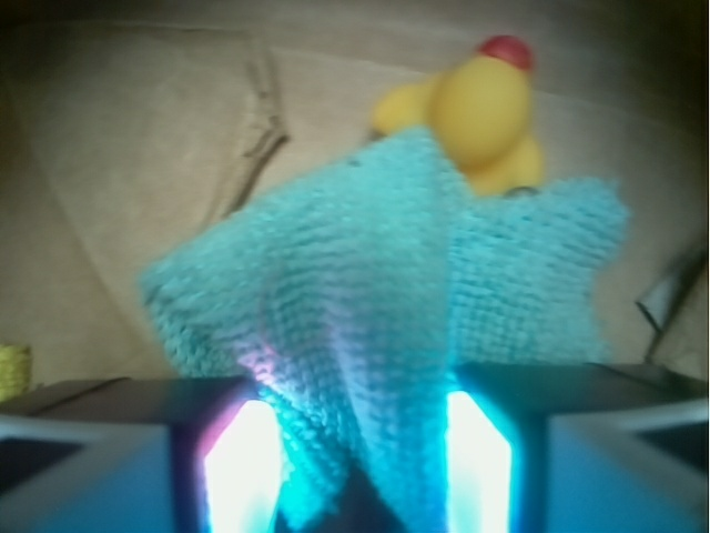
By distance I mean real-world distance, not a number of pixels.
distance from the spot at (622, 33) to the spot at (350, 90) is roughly 0.07 meters
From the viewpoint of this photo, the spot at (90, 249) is 0.08 meters away.
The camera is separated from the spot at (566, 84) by 0.08 meters.
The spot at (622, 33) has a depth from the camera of 0.08 meters.
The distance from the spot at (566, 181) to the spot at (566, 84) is 0.02 meters.
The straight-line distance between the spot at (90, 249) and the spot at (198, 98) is 0.04 meters.
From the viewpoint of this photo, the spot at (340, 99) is 0.08 meters away.
